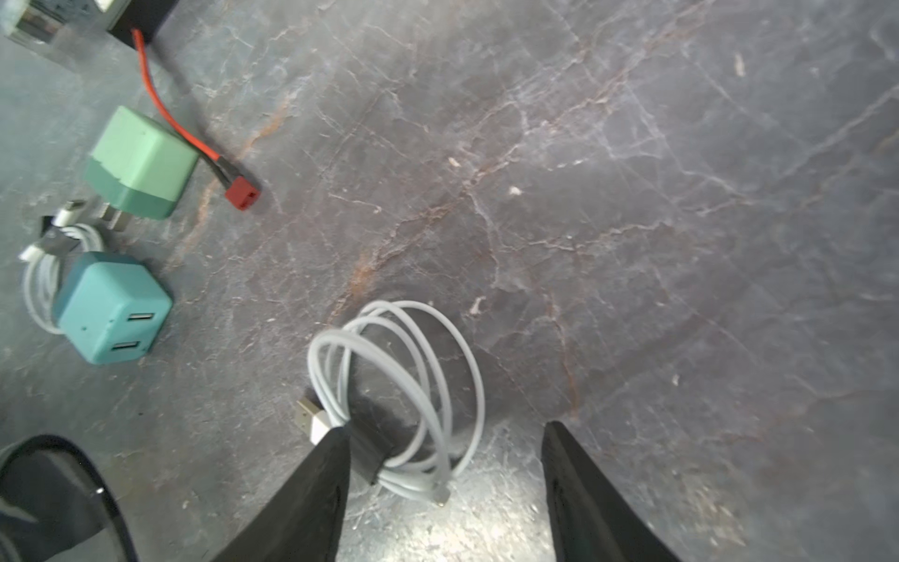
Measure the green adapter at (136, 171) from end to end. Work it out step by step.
Physical size ≈ 4.7 cm
Opposite edges: (118, 208), (160, 125)
Size in the image = √((160 - 118)² + (208 - 125)²) = 93 px
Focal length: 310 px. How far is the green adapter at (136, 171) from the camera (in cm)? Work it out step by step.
Depth = focal length × physical size / size in the image = 310 × 4.7 / 93 = 15.7 cm
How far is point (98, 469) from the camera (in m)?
0.187
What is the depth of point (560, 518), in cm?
7.4
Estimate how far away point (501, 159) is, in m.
0.134
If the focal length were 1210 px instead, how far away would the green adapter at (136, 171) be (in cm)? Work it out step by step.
Depth = focal length × physical size / size in the image = 1210 × 4.7 / 93 = 61.2 cm
